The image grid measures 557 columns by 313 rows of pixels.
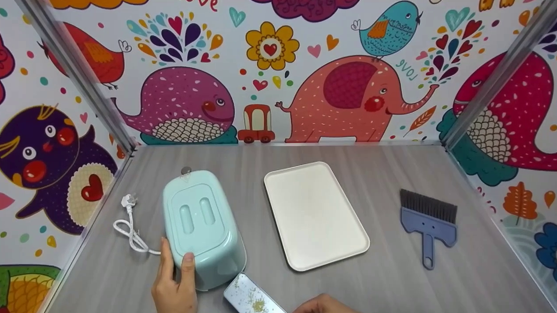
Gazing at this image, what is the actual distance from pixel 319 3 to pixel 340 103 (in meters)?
0.303

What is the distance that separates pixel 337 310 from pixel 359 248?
0.597ft

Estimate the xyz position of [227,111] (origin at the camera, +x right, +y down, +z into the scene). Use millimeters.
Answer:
(-170, -150, 770)

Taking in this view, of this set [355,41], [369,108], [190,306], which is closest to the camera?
[190,306]

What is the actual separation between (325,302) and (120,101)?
799 mm

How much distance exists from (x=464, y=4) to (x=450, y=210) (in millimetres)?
539

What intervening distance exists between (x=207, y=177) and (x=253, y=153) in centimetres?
28.8

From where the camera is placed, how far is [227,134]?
2.771ft

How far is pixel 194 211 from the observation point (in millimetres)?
478

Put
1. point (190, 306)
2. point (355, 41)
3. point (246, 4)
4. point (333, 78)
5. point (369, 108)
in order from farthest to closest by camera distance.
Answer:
point (369, 108)
point (333, 78)
point (355, 41)
point (246, 4)
point (190, 306)

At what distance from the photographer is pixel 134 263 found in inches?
22.26

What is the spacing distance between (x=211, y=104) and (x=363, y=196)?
0.558 m

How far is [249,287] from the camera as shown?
0.500m

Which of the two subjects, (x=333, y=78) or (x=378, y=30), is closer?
(x=378, y=30)

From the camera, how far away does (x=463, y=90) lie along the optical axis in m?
0.728

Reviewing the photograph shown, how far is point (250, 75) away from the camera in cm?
67.7

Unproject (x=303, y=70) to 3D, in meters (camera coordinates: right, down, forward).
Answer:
(0.072, -0.251, 0.668)

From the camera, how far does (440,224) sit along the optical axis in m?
0.630

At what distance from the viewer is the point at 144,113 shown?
0.767 metres

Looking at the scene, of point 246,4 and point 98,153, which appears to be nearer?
point 246,4

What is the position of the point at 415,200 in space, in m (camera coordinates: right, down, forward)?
(0.404, 0.128, 0.676)

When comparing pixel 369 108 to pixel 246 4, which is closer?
pixel 246 4

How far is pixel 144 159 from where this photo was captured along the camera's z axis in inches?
30.78
